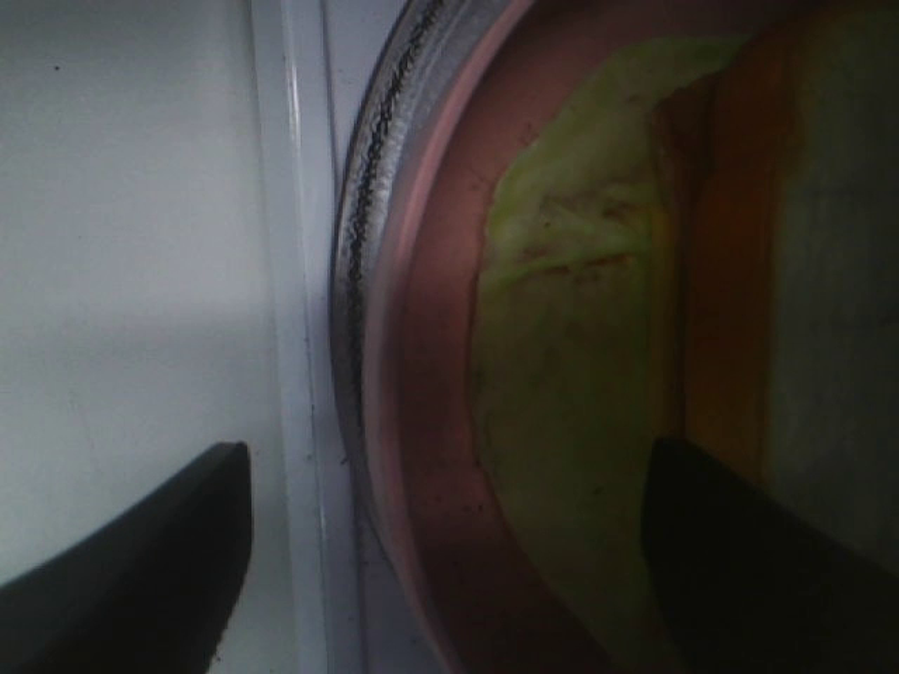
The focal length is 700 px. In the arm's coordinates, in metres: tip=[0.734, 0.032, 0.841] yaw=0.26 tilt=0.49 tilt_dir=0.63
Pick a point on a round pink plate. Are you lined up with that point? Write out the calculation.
Round pink plate: pixel (423, 423)
Spot straight below the gripper: (369, 426)
Offset right in the image ~ 0.010 m
Offset up in the image ~ 0.002 m
Image right, in the arm's axes = (cos(yaw), sin(yaw)) = (cos(0.26), sin(0.26)) = (0.966, 0.257)
Image up, in the arm's axes = (-sin(yaw), cos(yaw)) = (-0.257, 0.966)
Move = offset right * image right + offset up * image up = 0.010 * (0.966, 0.257) + 0.002 * (-0.257, 0.966) = (0.009, 0.005) m
Goal = tip + move = (0.734, 0.032) + (0.009, 0.005) = (0.743, 0.037) m
Distance to move = sqrt(0.009**2 + 0.005**2) = 0.010 m
Lined up (within 0.02 m)? 0.010 < 0.02, so yes
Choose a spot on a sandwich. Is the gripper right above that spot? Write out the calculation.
Sandwich: pixel (590, 365)
Spot straight below the gripper: (369, 426)
Offset right in the image ~ 0.047 m
Offset up in the image ~ 0.012 m
Image right, in the arm's axes = (cos(yaw), sin(yaw)) = (cos(0.26), sin(0.26)) = (0.966, 0.257)
Image up, in the arm's axes = (-sin(yaw), cos(yaw)) = (-0.257, 0.966)
Move = offset right * image right + offset up * image up = 0.047 * (0.966, 0.257) + 0.012 * (-0.257, 0.966) = (0.042, 0.024) m
Goal = tip + move = (0.734, 0.032) + (0.042, 0.024) = (0.776, 0.056) m
Distance to move = sqrt(0.042**2 + 0.024**2) = 0.048 m
Lined up (within 0.02 m)? 0.048 >= 0.02, so no
